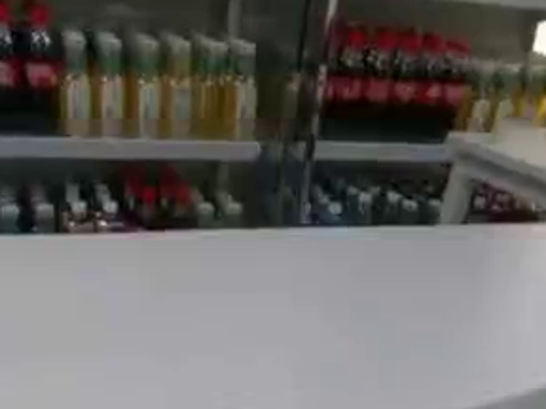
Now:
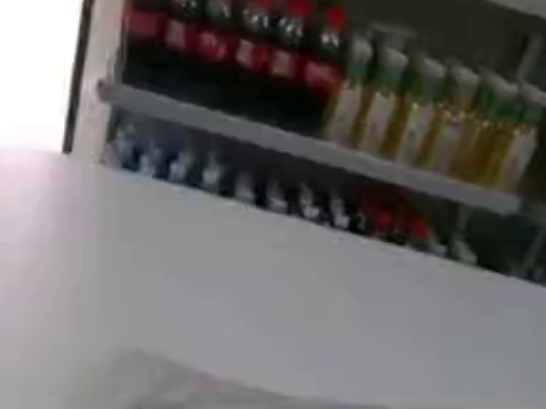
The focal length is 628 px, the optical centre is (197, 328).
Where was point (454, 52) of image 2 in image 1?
[165, 21]
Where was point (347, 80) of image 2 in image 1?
[70, 74]
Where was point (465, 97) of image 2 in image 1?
[183, 63]
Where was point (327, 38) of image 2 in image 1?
[38, 38]
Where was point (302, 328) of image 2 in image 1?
[40, 345]
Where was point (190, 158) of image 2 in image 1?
out of view
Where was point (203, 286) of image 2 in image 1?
out of view
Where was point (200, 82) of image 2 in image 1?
out of view
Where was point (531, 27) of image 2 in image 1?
out of view
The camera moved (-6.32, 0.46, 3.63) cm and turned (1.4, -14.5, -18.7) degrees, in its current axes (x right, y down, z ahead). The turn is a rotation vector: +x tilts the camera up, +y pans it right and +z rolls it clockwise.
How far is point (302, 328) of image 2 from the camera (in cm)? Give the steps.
Same point in image 1: (40, 345)
Lens distortion: small
With the camera's turn undone = (40, 345) rotated by (-1.4, 14.5, 18.7) degrees = (200, 335)
Parallax in x = 200 - 302 = -102 px
Pixels from centre = 200 - 197 = 3 px
Depth = (focal length * move right - pixels from centre * move ahead) / parallax = (628 * (-6.32) - 3 * 3.63) / (-102) = (-3968.96 - 10.89) / (-102) = -3979.85 / (-102) = 39.0 cm
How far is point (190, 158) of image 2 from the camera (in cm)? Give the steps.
Same point in image 1: out of view, so can't triangulate
Depth ~ 139.3 cm
